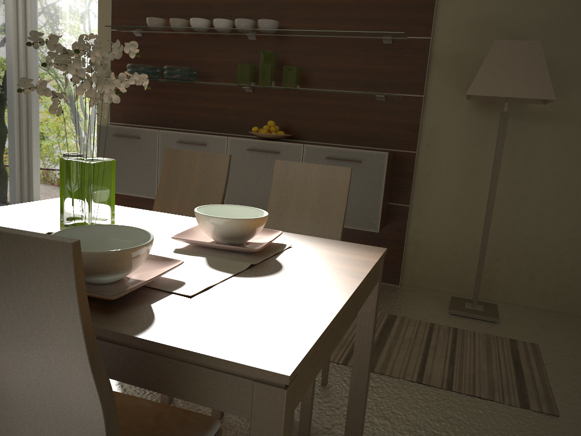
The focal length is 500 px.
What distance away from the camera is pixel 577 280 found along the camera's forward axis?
3.53 metres

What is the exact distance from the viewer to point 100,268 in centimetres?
107

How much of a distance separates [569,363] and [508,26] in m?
2.21

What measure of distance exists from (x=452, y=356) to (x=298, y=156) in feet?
5.69

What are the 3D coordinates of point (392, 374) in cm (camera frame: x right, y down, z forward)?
(51, 78, 250)

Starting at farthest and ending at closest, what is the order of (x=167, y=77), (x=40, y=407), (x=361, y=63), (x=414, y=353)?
(x=167, y=77) > (x=361, y=63) > (x=414, y=353) > (x=40, y=407)

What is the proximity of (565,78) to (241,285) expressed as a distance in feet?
10.2

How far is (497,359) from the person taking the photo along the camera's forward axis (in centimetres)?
277

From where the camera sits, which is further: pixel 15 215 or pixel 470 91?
pixel 470 91

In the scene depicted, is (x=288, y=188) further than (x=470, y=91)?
No

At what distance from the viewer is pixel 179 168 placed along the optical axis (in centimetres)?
244

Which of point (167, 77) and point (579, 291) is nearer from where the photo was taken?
point (579, 291)

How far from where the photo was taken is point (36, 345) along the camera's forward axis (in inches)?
29.6

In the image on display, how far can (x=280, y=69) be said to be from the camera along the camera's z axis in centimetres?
399

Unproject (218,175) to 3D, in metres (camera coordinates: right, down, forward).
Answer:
(-0.34, -0.20, 2.38)

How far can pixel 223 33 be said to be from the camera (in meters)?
4.01

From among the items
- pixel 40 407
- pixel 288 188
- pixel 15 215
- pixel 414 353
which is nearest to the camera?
pixel 40 407

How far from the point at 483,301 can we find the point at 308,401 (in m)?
2.29

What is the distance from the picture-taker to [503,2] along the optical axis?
3427mm

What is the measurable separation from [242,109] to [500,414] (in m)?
2.92

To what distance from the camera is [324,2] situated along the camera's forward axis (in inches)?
149

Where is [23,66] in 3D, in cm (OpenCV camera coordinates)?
(-264, -150, 497)

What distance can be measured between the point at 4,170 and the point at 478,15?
4525mm
